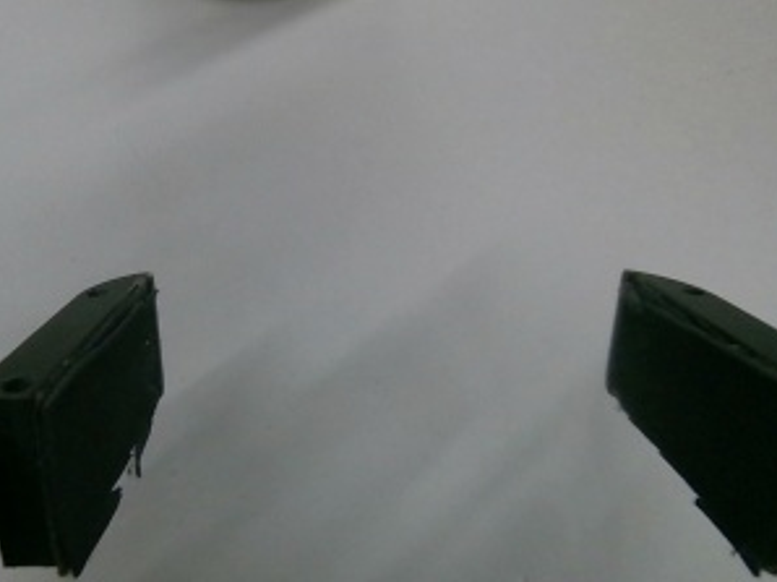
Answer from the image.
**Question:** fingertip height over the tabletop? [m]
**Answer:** Approx. 0.020 meters

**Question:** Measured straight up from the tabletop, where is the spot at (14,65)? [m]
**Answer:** Approx. 0.000 meters

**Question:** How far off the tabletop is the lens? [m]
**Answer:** Approx. 0.123 meters

